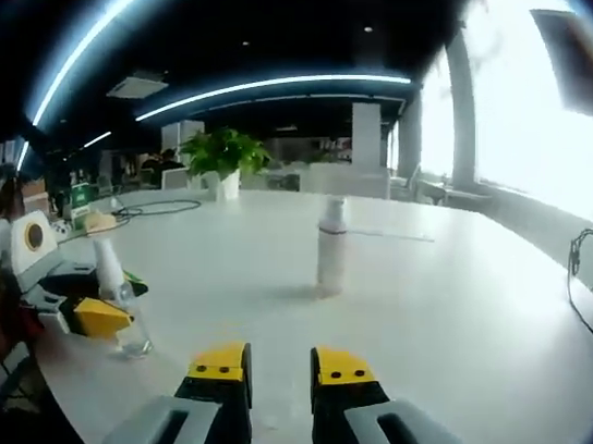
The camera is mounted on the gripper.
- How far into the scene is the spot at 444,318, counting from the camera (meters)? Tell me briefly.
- Around 0.212 m.
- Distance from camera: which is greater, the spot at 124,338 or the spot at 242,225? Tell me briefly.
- The spot at 242,225 is the farther one.
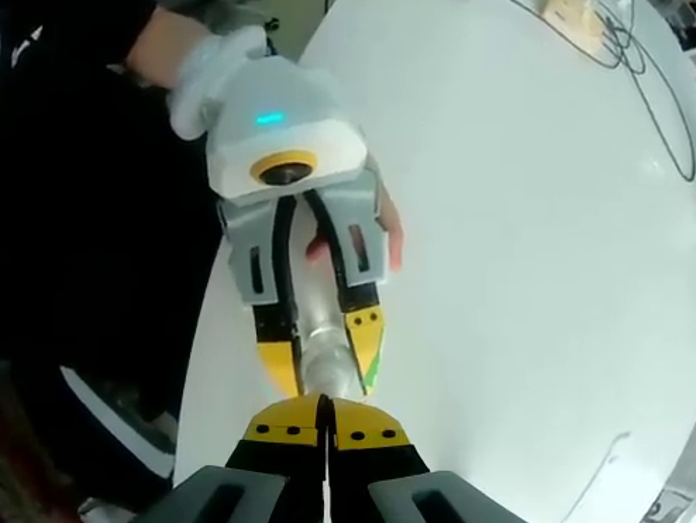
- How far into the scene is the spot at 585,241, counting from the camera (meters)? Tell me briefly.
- Around 0.247 m.
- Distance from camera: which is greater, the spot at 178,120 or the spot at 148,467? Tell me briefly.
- The spot at 148,467 is the farther one.
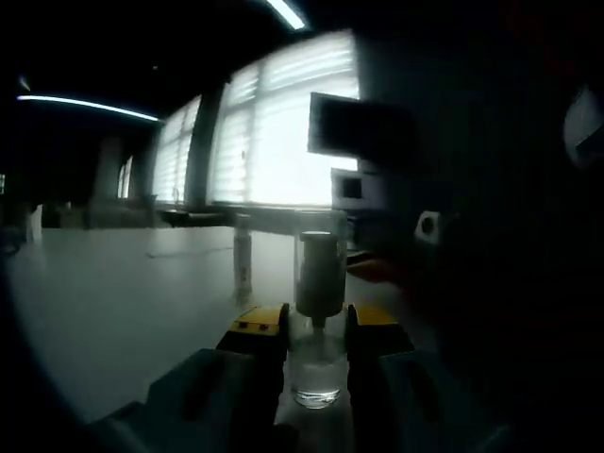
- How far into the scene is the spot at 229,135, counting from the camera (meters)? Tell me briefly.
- Around 2.055 m.
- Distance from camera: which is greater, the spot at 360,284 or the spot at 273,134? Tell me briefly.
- The spot at 273,134 is the farther one.
